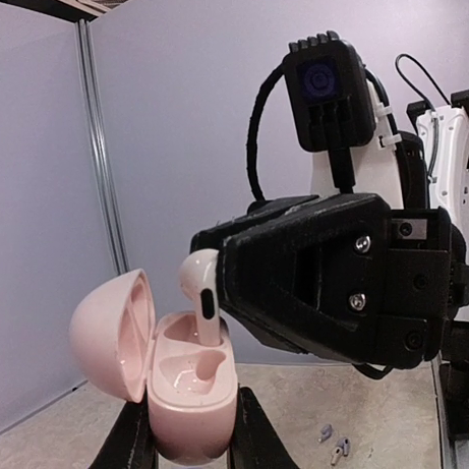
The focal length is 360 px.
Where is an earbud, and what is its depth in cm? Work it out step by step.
Position in the image: (201, 280)
Edge pixels: (198, 250), (200, 342)
Apparent size = √((200 − 198)² + (342 − 250)²) = 92 px
Real size ≈ 2.4 cm
Distance = focal length × real size ÷ apparent size = 360 × 2.4 ÷ 92 = 9.4 cm
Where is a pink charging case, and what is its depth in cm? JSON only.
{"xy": [189, 398], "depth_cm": 7.1}
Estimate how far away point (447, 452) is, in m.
0.305
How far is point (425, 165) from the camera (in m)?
0.196
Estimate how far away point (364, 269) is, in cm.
12.0
